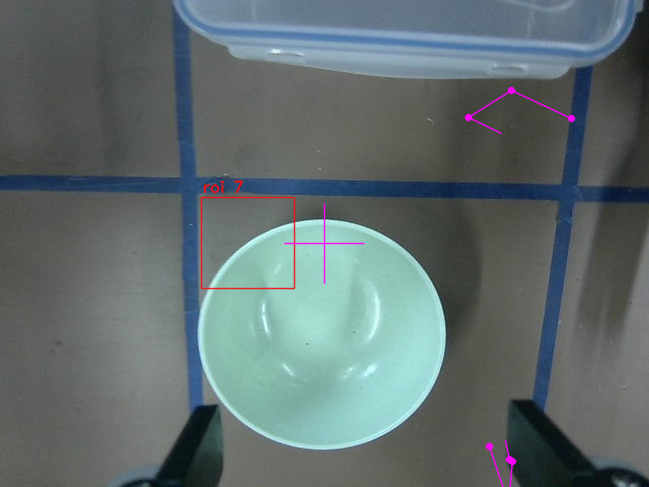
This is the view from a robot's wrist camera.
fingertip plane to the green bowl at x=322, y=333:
0.150 m
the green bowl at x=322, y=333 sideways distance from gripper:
0.015 m left
